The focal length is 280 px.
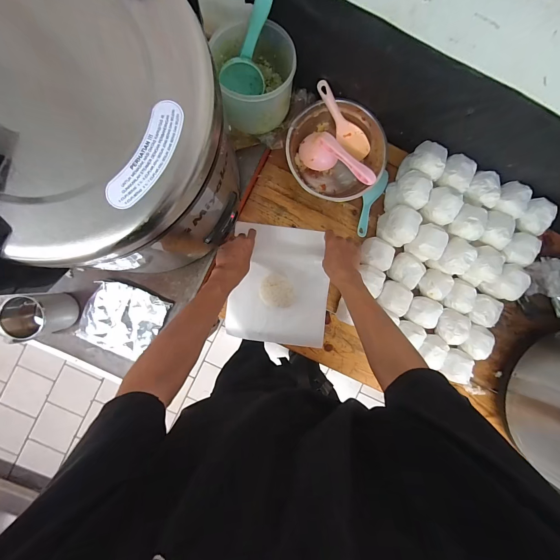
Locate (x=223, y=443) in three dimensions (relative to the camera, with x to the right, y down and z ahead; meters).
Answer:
(-0.070, 0.204, 0.353)

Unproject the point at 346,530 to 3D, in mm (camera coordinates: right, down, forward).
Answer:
(76, 287, 324)

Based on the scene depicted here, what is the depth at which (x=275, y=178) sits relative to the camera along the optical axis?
0.713 meters

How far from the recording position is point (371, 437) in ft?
1.160

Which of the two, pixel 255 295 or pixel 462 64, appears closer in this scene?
pixel 462 64

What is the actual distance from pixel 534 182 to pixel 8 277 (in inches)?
38.05

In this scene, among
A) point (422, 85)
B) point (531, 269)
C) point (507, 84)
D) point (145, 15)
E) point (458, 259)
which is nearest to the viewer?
point (145, 15)

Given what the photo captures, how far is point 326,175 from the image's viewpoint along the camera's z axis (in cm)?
72.0

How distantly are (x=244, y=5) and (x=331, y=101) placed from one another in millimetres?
238

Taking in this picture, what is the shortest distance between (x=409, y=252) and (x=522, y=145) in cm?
29.2

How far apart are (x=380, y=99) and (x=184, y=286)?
23.63 inches

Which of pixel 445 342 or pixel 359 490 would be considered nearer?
pixel 359 490

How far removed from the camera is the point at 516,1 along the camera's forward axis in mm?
366

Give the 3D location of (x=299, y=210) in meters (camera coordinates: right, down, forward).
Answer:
(0.048, -0.176, 0.714)

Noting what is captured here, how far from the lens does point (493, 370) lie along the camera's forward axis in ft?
2.464

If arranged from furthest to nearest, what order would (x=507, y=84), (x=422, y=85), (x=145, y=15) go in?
(x=422, y=85), (x=507, y=84), (x=145, y=15)

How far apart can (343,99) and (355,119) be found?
0.059m

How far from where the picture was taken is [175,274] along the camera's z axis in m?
0.643

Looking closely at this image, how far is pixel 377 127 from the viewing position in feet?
2.121

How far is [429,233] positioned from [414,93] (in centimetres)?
29.4

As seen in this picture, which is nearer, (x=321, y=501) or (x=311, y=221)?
(x=321, y=501)

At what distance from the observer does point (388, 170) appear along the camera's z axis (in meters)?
0.730

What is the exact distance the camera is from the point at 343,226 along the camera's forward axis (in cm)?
71.6
